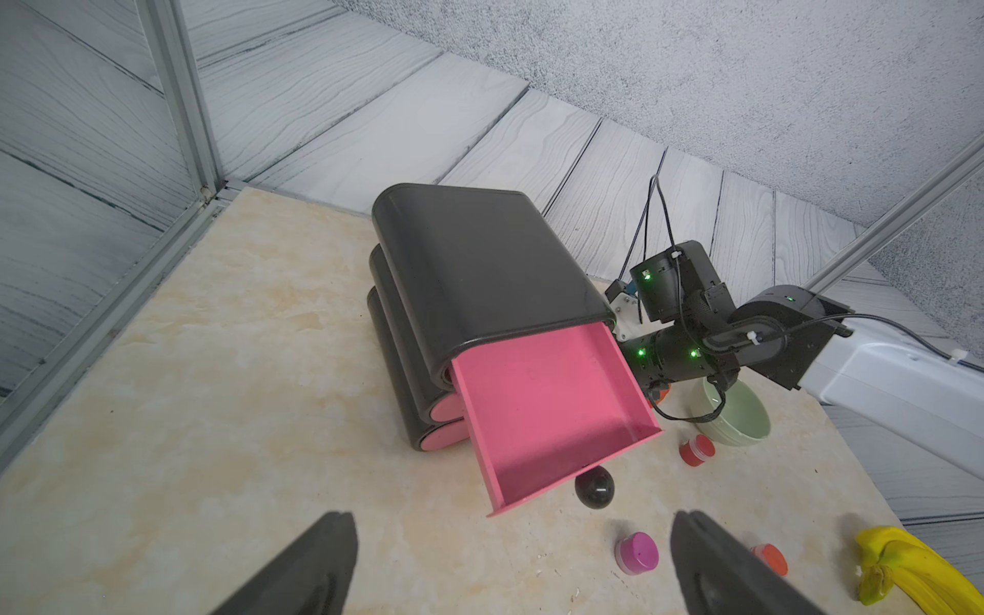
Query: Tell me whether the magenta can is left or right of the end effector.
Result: right
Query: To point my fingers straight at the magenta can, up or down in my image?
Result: down
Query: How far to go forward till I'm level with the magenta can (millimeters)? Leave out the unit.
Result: 148
